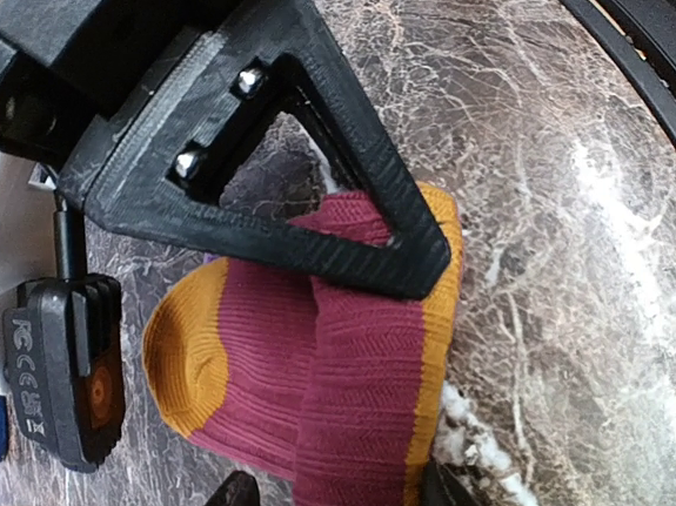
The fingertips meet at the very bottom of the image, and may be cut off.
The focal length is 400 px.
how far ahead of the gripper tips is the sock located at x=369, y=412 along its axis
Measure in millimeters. 9 millimeters along the approach axis.
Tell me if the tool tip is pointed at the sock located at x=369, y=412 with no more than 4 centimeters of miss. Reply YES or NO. YES
